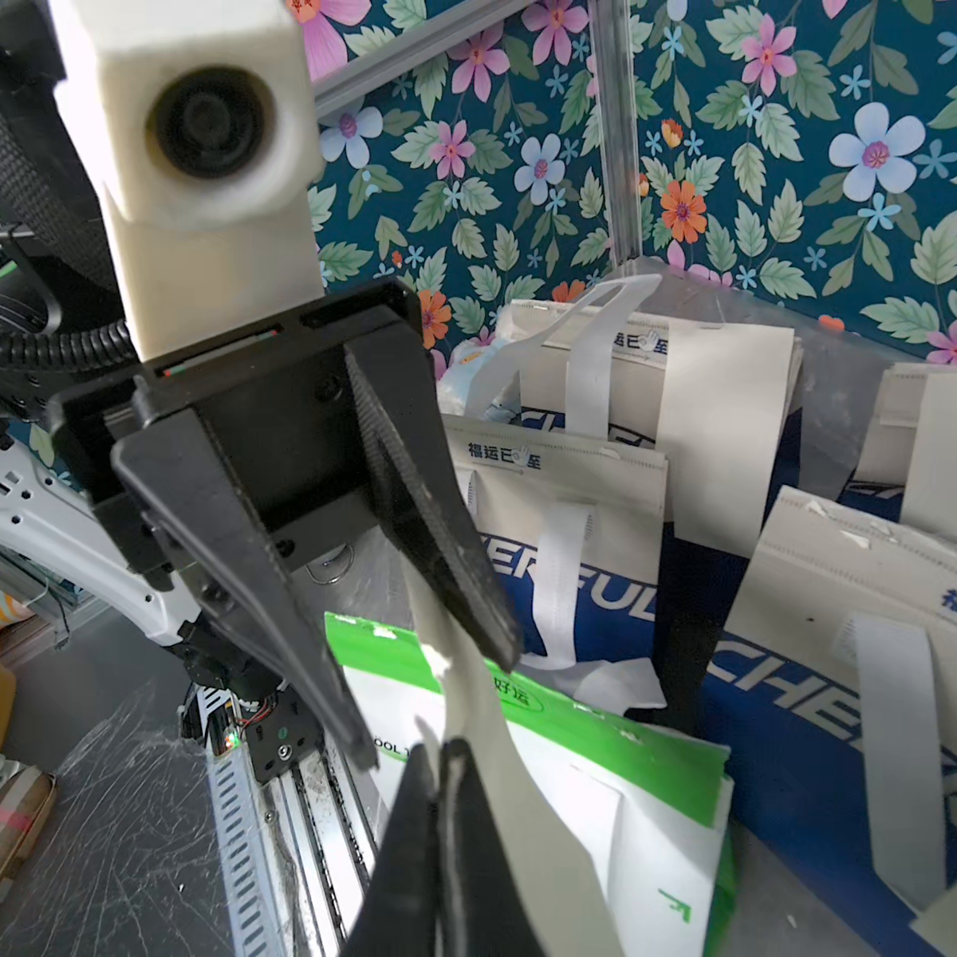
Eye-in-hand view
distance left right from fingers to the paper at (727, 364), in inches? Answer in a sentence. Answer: The arm's lateral step to align the jaws with the paper at (727, 364) is 6.9 in to the right.
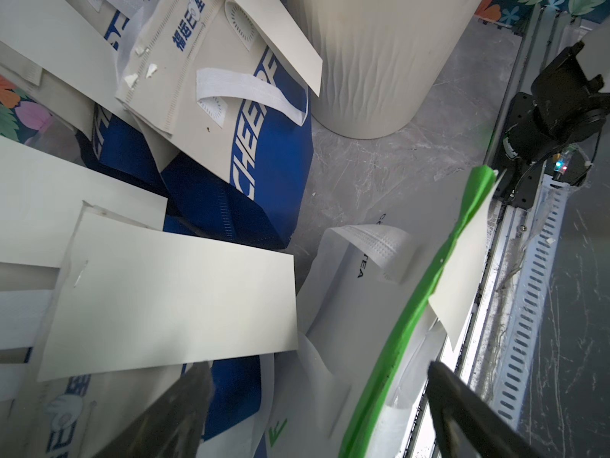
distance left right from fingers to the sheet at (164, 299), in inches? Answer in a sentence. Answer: The arm's lateral step to align the jaws with the sheet at (164, 299) is 3.7 in to the left.
